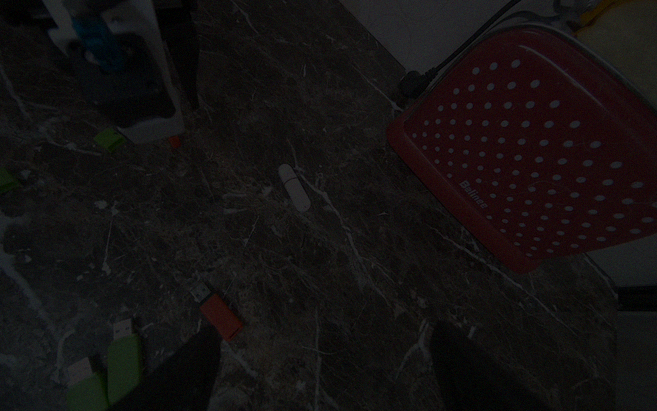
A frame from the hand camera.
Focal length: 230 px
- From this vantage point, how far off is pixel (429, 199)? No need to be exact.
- 343 mm
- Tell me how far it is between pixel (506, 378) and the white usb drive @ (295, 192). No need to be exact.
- 228 mm
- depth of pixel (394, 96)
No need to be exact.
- 403 mm
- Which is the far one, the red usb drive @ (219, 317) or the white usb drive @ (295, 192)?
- the white usb drive
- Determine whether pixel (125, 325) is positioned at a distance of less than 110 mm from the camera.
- no
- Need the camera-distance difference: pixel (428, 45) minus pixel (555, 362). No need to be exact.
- 128 mm
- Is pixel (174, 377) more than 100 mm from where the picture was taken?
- no
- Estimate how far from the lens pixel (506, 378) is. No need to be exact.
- 65 mm
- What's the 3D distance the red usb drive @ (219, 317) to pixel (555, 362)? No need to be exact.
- 429 mm
